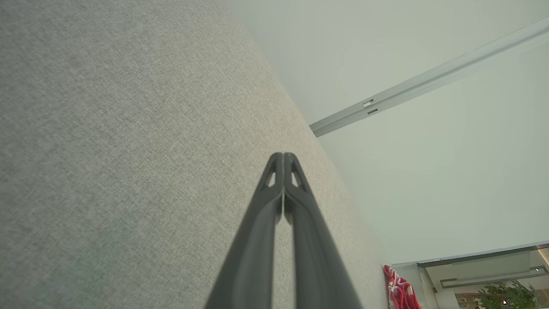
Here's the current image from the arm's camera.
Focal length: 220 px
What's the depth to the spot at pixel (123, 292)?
About 0.130m.
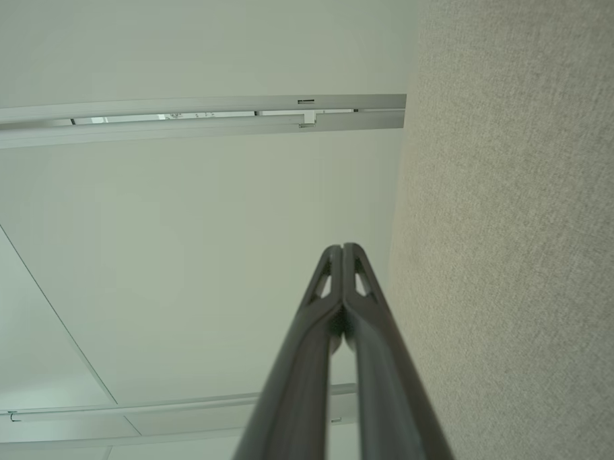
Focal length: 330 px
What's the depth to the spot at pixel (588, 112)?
About 0.133m.
